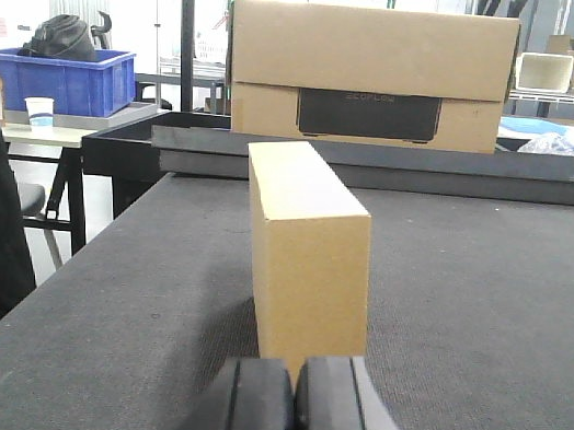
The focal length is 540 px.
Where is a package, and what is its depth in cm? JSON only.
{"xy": [390, 77], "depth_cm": 91.1}
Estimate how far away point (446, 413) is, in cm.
37.8
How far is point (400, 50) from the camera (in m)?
0.896
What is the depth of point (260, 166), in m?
0.389
